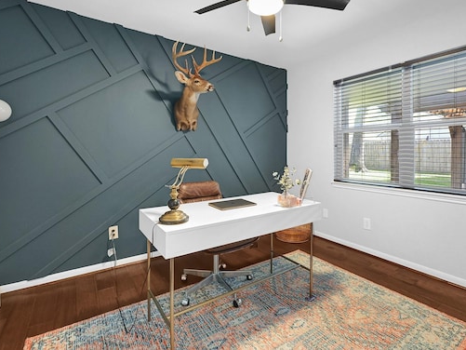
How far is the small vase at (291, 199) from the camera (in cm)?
212.1
